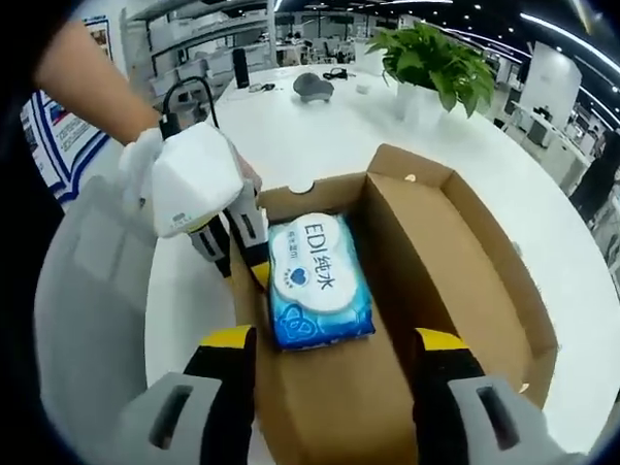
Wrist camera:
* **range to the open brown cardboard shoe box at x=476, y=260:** 19.6 cm
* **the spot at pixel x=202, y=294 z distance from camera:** 24.7 cm
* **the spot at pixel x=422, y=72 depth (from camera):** 36.4 cm
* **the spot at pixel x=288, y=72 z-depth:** 103.0 cm
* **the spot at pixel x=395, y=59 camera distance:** 40.9 cm
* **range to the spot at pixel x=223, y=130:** 53.5 cm
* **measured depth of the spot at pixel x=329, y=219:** 23.3 cm
